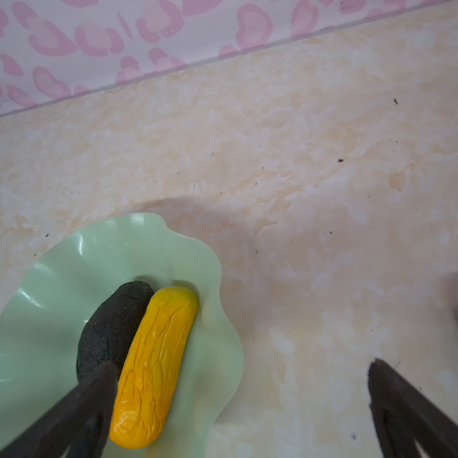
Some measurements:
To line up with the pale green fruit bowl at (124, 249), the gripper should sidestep left.
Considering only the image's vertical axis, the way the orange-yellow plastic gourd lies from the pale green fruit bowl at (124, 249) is down.
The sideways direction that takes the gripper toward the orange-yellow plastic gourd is left.
